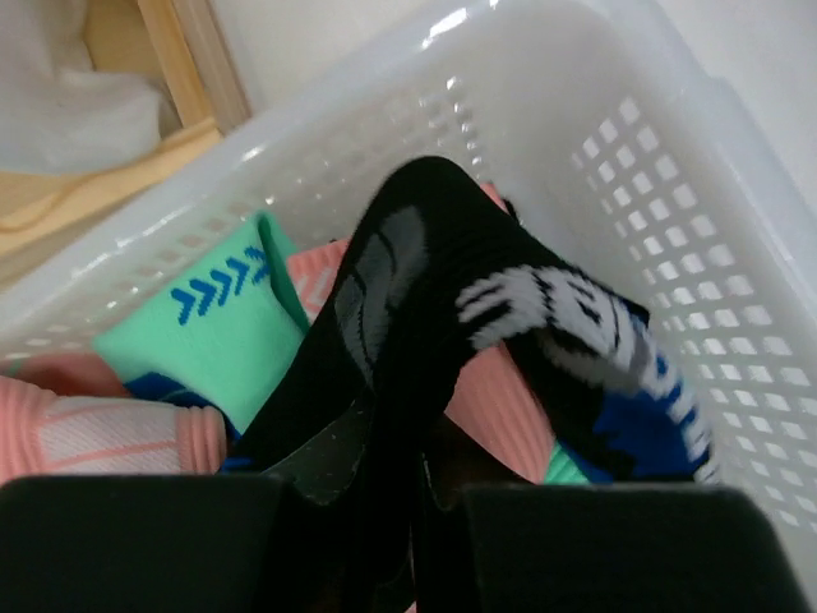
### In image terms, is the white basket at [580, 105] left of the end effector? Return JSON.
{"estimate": false}

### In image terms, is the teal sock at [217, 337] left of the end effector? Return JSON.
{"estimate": true}

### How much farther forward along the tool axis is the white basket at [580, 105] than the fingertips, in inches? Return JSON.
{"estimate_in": 3.0}

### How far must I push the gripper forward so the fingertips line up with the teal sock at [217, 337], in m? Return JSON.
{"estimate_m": 0.022}

